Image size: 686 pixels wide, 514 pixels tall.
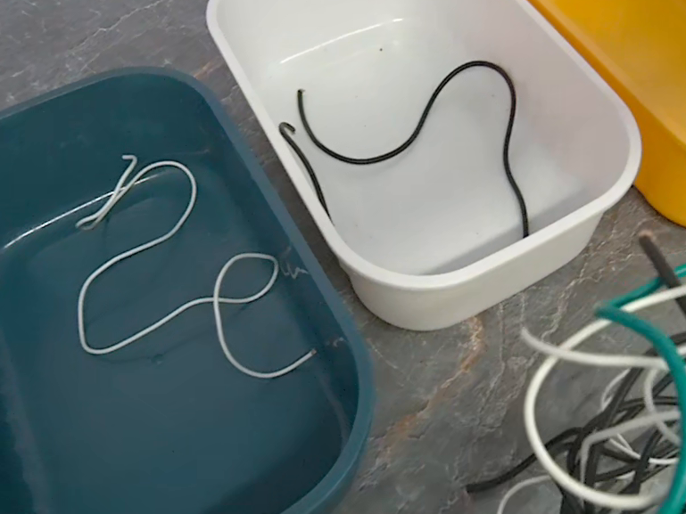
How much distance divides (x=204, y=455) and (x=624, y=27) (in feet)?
1.246

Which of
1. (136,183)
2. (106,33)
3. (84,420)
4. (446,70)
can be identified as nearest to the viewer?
(84,420)

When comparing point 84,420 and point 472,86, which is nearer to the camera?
point 84,420

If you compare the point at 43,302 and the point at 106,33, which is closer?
the point at 43,302

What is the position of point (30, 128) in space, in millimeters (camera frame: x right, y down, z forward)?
(-154, -59, 340)

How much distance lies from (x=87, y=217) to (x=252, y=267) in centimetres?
10.2

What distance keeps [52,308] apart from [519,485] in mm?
254

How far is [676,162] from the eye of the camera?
286 millimetres

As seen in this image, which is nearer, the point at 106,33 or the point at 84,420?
the point at 84,420

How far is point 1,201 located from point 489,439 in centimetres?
28.0

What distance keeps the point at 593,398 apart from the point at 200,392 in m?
0.194

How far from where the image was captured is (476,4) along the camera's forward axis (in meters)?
0.378

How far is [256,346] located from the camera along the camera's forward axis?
315 mm

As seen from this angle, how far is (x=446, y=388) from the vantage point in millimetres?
293

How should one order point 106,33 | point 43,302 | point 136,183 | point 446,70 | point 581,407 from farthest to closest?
point 106,33 > point 446,70 > point 136,183 > point 43,302 > point 581,407

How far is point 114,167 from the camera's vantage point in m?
0.370

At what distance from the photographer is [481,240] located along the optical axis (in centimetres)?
33.3

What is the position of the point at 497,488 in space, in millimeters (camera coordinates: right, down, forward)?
(72, 100, 264)

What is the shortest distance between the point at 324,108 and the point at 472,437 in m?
0.222

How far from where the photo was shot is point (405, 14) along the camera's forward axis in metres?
0.428

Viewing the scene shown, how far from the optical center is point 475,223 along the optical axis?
34.0cm

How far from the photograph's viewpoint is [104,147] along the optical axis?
36.1 centimetres

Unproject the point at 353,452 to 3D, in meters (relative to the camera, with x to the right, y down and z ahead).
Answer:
(0.005, 0.066, 0.215)
